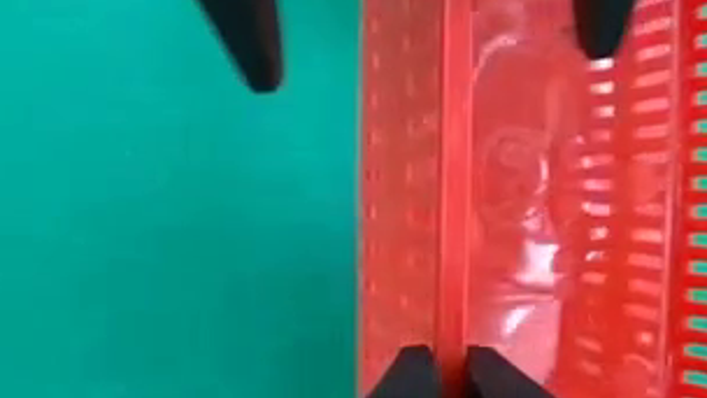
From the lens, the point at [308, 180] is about 0.239 metres away.
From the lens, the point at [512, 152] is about 0.168 metres away.
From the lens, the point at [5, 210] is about 0.220 metres away.
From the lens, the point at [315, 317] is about 0.220 metres away.
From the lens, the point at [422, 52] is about 0.112 metres away.
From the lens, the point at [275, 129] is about 0.246 metres away.
